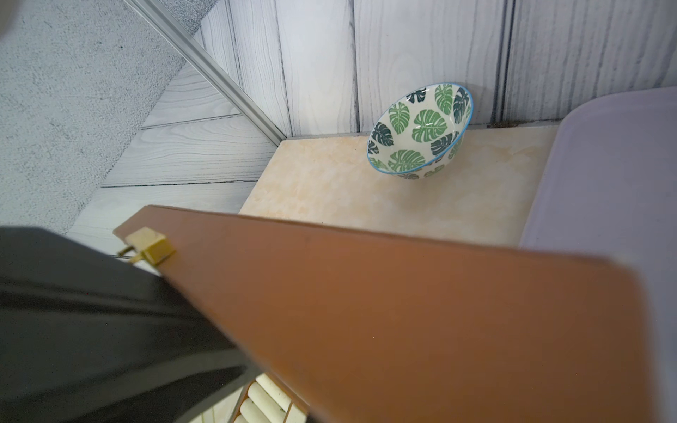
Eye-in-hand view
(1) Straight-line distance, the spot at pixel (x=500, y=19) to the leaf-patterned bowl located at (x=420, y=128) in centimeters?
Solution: Around 11.8 cm.
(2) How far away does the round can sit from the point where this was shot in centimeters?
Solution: I can't find the round can in this picture.
